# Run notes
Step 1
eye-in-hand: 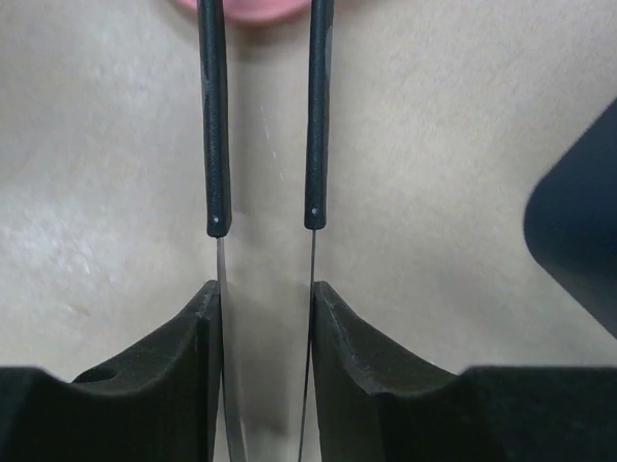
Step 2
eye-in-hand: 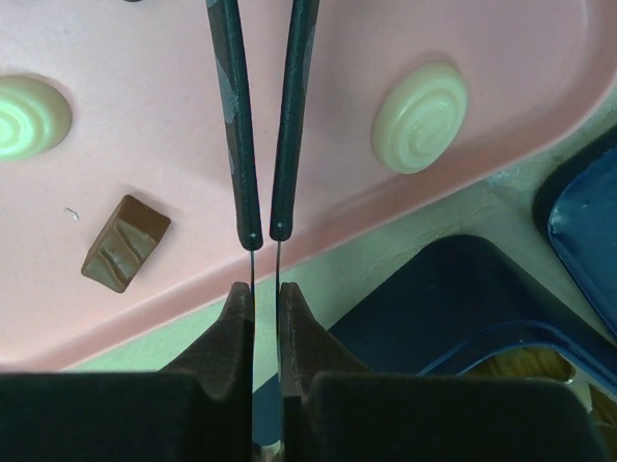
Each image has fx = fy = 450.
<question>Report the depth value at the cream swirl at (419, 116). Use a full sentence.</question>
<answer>The camera is separated from the cream swirl at (419, 116) by 150 mm.</answer>
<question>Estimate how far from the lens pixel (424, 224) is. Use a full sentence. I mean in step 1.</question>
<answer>The range from the camera to pixel (424, 224) is 159 mm.</answer>
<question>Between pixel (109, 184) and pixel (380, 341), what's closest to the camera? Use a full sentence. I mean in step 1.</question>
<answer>In the depth comparison of pixel (109, 184) and pixel (380, 341), the closer one is pixel (380, 341).</answer>
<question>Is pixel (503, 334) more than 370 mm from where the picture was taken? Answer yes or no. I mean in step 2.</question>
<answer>No.</answer>
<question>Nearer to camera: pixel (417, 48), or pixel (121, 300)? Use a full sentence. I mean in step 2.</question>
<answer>Of pixel (417, 48) and pixel (121, 300), the lower depth value goes to pixel (417, 48).</answer>
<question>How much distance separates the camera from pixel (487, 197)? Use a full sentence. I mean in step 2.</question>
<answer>The z-distance from the camera to pixel (487, 197) is 187 mm.</answer>
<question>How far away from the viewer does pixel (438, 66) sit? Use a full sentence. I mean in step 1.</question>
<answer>From where the picture was taken, pixel (438, 66) is about 153 mm away.</answer>
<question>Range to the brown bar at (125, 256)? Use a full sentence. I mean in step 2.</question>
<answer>The brown bar at (125, 256) appears at a camera distance of 166 mm.</answer>
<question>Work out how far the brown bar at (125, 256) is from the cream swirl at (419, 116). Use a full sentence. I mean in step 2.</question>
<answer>The straight-line distance between the brown bar at (125, 256) and the cream swirl at (419, 116) is 116 mm.</answer>
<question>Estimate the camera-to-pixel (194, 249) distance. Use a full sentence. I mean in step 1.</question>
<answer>In camera coordinates, pixel (194, 249) has a depth of 149 mm.</answer>
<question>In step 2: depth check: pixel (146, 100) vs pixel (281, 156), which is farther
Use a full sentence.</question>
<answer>Between pixel (146, 100) and pixel (281, 156), the more distant from the lens is pixel (146, 100).</answer>
